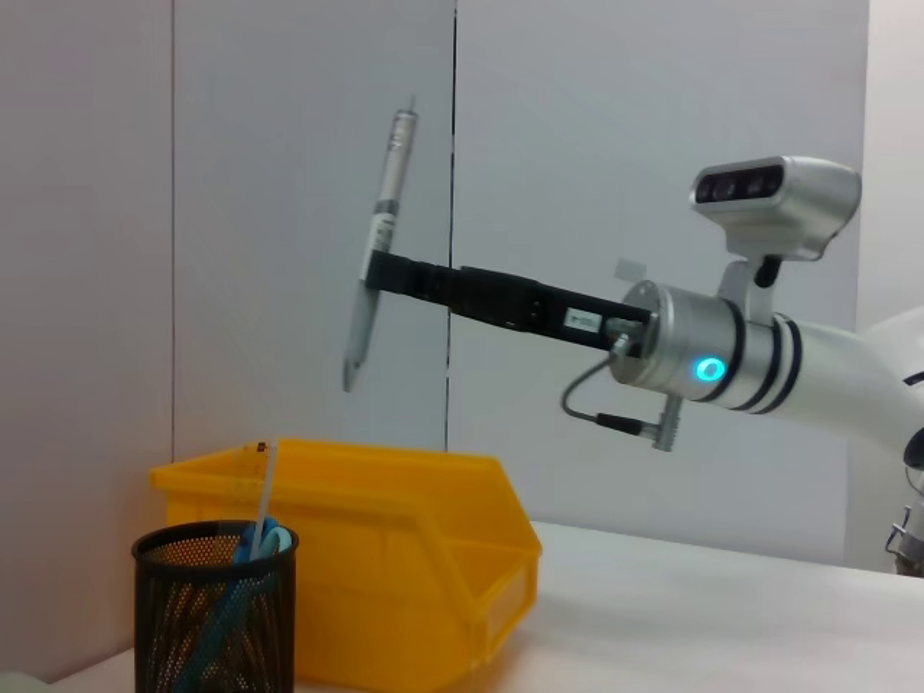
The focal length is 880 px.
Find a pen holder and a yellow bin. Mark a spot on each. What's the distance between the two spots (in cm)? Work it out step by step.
Pen holder: at (214, 608), depth ≈ 42.3 cm
Yellow bin: at (412, 555), depth ≈ 49.4 cm
Offset across the image ≈ 9.1 cm
Depth offset = 49.4 − 42.3 = 7.1 cm
Total distance = √(offset across the image² + depth offset²) = √(9.1² + 7.1²) = 11.5 cm
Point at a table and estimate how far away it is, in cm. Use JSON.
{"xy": [679, 614], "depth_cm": 66.7}
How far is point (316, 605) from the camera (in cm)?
52.1
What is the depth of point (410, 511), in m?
0.488
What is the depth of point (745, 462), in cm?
84.8
